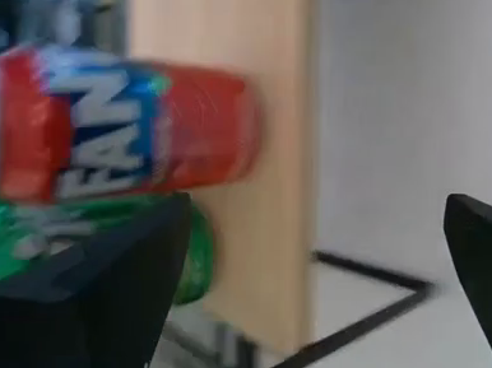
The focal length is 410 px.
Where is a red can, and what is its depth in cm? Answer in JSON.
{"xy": [91, 125], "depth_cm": 16.7}
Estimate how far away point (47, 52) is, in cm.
17.4
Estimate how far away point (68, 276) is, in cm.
6.6
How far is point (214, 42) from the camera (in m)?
0.27
